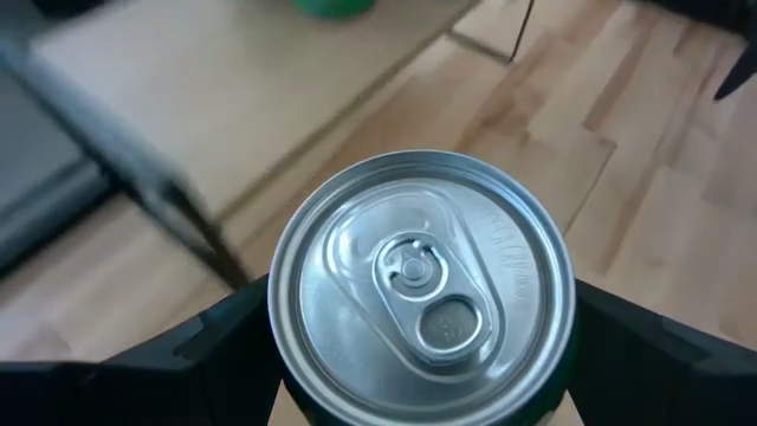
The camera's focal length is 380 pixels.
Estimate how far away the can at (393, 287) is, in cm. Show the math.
True span: about 6.1 cm
Edges: (269, 286), (574, 289)
Apparent span = sqrt((574 - 269)^2 + (289 - 286)^2) = 305 px
Distance from the camera = focal length * true span / apparent span = 380 * 6.1 / 305 = 7.6 cm
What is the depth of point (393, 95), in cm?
43.0
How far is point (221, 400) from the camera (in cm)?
6.4
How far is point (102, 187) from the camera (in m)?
0.350
